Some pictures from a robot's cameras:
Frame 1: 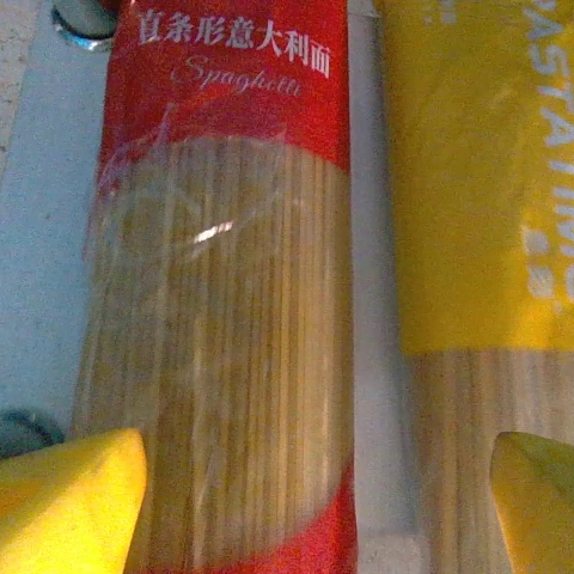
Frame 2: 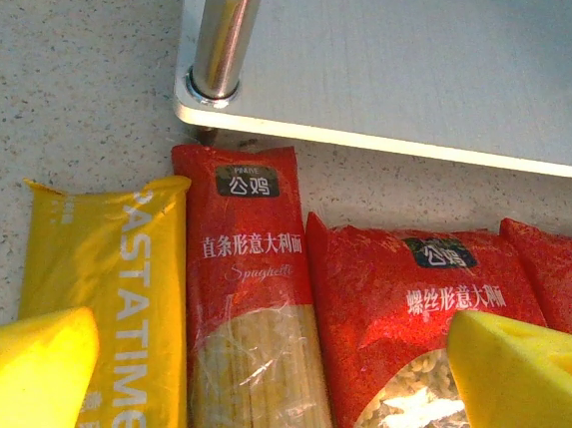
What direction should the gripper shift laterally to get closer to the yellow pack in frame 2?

left

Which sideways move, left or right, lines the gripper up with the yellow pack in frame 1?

right

